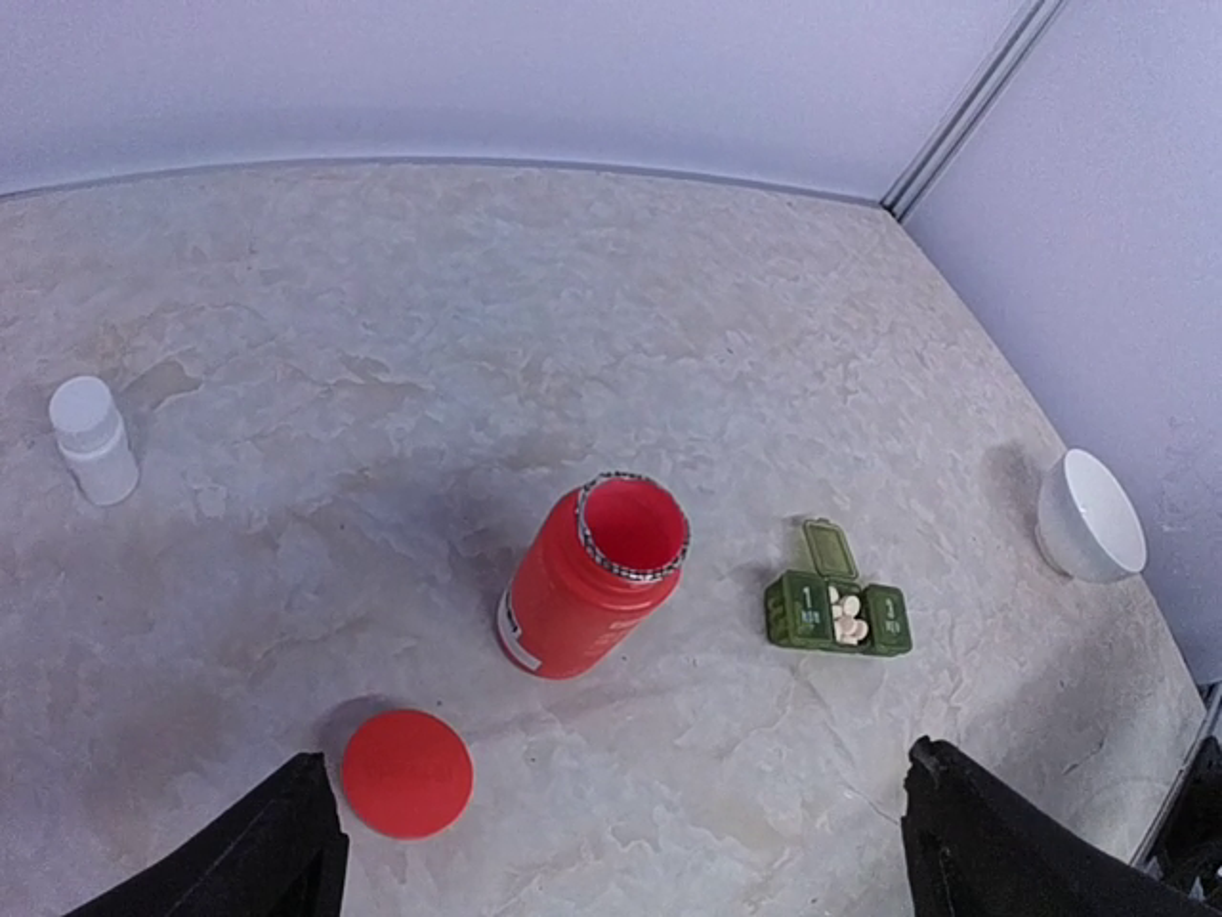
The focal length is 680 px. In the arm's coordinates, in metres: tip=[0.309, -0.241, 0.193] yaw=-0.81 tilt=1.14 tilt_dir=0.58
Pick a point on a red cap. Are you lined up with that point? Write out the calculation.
Red cap: at (409, 774)
Spot straight below the gripper: (449, 854)
Offset right in the picture: about -0.020 m
Offset up in the picture: about 0.029 m
Picture right, in the arm's axes = (cos(yaw), sin(yaw)) = (cos(-0.81), sin(-0.81)) = (0.689, -0.724)
Picture up, in the arm's axes = (-sin(yaw), cos(yaw)) = (0.724, 0.689)
Move = offset right * picture right + offset up * picture up = -0.020 * (0.689, -0.724) + 0.029 * (0.724, 0.689) = (0.007, 0.034) m
Target = tip + move = (0.309, -0.241) + (0.007, 0.034) = (0.316, -0.207) m
Distance to move = sqrt(0.007^2 + 0.034^2) = 0.035 m
Lined up (within 0.02 m)? 0.035 >= 0.02, so no
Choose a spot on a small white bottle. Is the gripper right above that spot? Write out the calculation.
Small white bottle: at (90, 434)
Spot straight below the gripper: (449, 854)
Offset right in the picture: about -0.176 m
Offset up in the picture: about 0.124 m
Picture right, in the arm's axes = (cos(yaw), sin(yaw)) = (cos(-0.81), sin(-0.81)) = (0.689, -0.724)
Picture up, in the arm's axes = (-sin(yaw), cos(yaw)) = (0.724, 0.689)
Move = offset right * picture right + offset up * picture up = -0.176 * (0.689, -0.724) + 0.124 * (0.724, 0.689) = (-0.031, 0.213) m
Target = tip + move = (0.309, -0.241) + (-0.031, 0.213) = (0.278, -0.028) m
Distance to move = sqrt((-0.031)^2 + 0.213^2) = 0.215 m
Lined up (within 0.02 m)? 0.215 >= 0.02, so no
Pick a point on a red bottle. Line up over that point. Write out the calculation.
Red bottle: at (604, 558)
Spot straight below the gripper: (449, 854)
Offset right in the picture: about 0.028 m
Offset up in the picture: about 0.088 m
Picture right, in the arm's axes = (cos(yaw), sin(yaw)) = (cos(-0.81), sin(-0.81)) = (0.689, -0.724)
Picture up, in the arm's axes = (-sin(yaw), cos(yaw)) = (0.724, 0.689)
Move = offset right * picture right + offset up * picture up = 0.028 * (0.689, -0.724) + 0.088 * (0.724, 0.689) = (0.083, 0.040) m
Target = tip + move = (0.309, -0.241) + (0.083, 0.040) = (0.392, -0.201) m
Distance to move = sqrt(0.083^2 + 0.040^2) = 0.092 m
Lined up before the move (within 0.02 m)? 0.092 >= 0.02, so no
